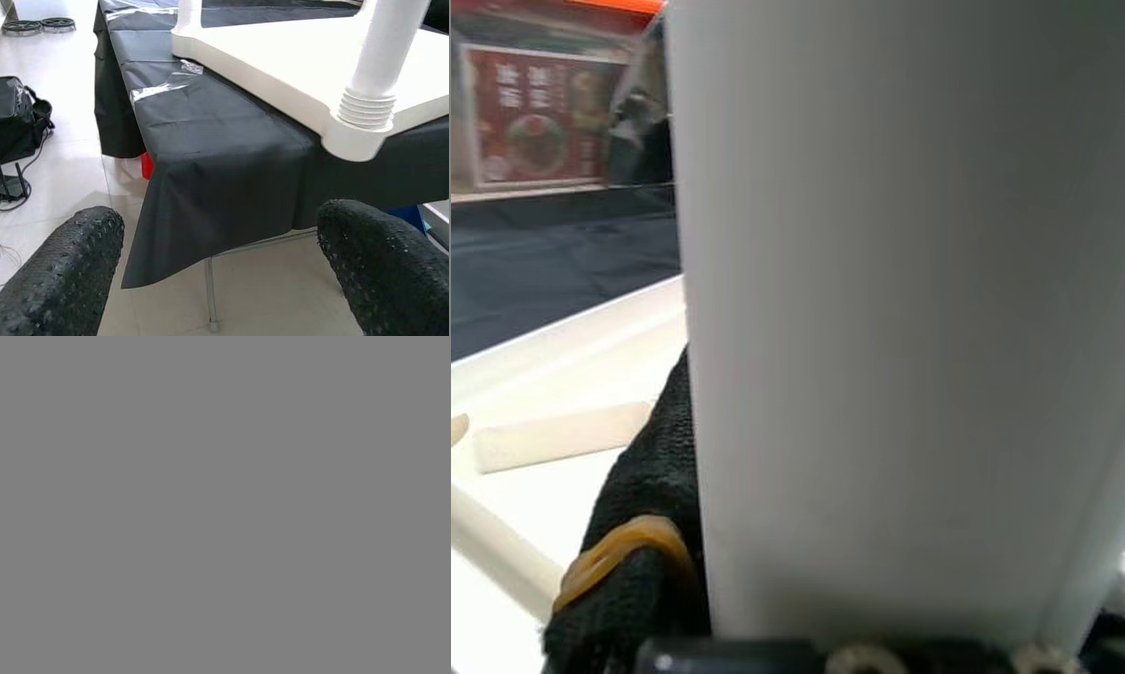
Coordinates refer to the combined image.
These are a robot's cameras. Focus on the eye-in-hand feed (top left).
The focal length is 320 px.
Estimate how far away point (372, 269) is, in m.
0.075
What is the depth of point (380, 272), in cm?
7.3
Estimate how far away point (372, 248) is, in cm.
7.7
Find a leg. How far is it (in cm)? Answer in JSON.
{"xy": [386, 59], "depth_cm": 25.8}
